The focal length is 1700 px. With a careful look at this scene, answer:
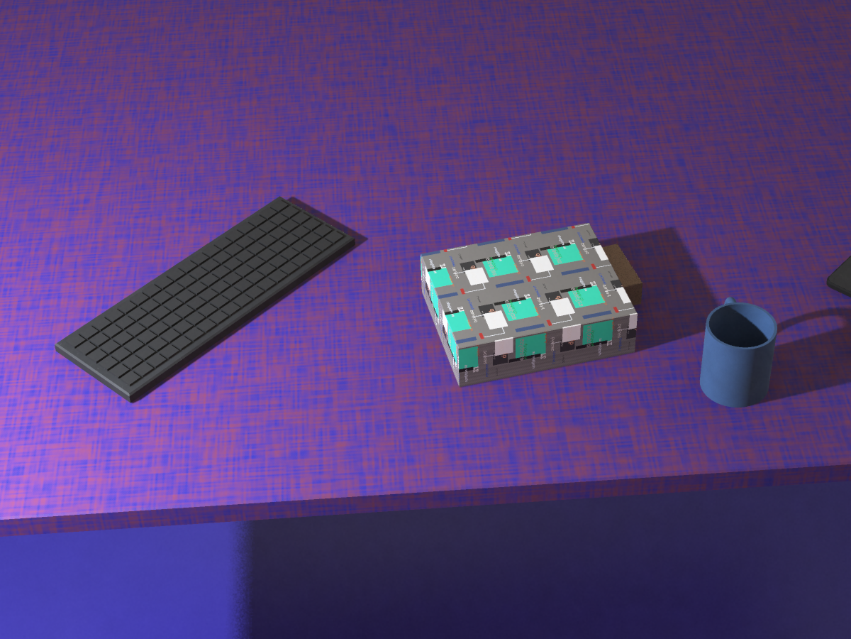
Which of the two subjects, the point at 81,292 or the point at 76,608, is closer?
the point at 81,292

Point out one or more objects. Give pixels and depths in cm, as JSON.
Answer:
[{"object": "keyboard", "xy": [203, 298], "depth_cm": 197.6}, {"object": "box", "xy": [527, 304], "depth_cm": 188.7}]

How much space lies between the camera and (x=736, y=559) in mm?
2649

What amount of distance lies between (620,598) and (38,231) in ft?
3.495

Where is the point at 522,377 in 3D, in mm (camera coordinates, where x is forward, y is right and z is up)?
(1885, 107, -64)

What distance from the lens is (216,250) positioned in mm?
2040

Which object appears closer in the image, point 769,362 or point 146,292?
point 769,362

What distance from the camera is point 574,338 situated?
187.1 centimetres

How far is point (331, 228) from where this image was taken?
6.790 ft

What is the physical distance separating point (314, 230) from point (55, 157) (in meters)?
0.395

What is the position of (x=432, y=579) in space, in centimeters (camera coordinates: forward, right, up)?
(263.6, 1.0, -40.2)

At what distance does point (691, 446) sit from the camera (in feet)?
5.905

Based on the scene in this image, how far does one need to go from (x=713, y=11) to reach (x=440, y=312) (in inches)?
31.39

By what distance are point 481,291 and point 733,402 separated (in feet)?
0.995

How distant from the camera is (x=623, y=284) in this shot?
6.390ft

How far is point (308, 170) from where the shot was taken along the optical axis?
7.157ft

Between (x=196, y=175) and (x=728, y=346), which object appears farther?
(x=196, y=175)

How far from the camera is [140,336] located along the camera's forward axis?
1.928 meters
